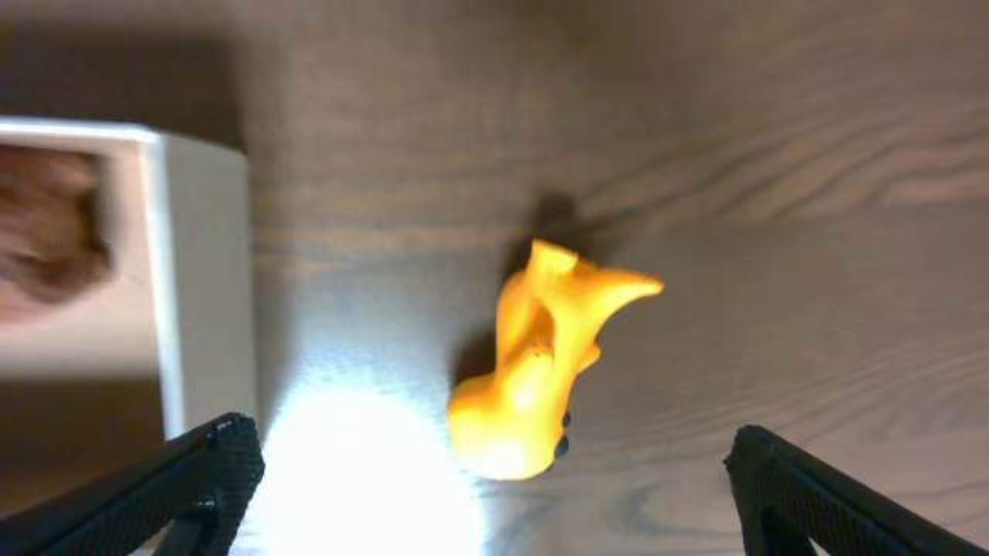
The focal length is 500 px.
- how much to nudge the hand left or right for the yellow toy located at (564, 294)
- Right 0.038 m.
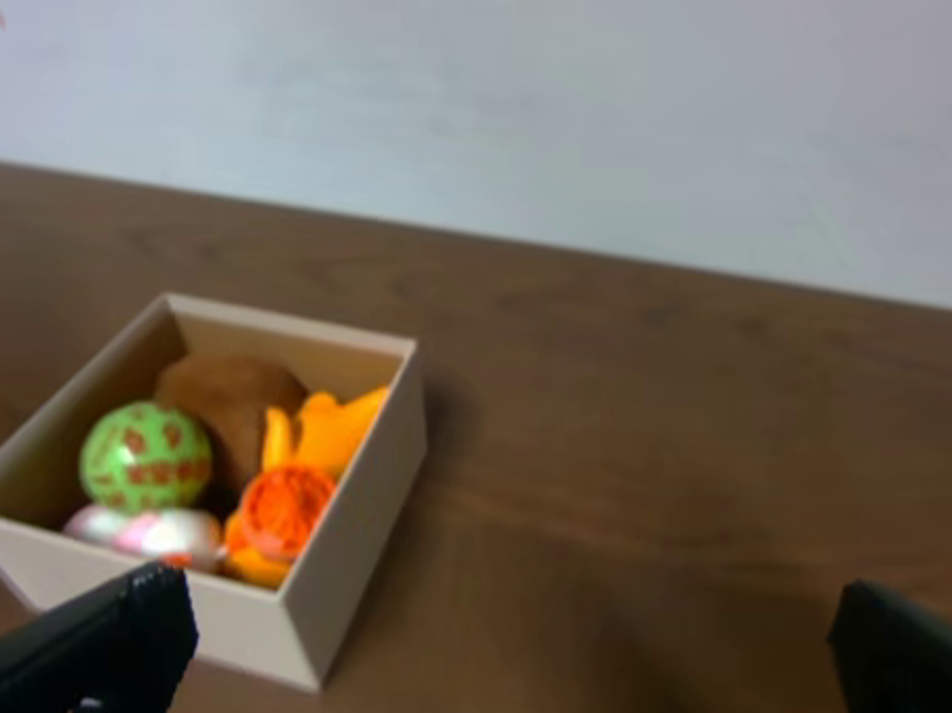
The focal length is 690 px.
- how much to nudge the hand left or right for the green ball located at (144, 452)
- Left 0.198 m.
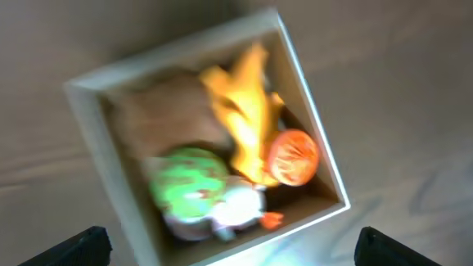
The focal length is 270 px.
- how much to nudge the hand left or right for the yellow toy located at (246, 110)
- Right 0.019 m.
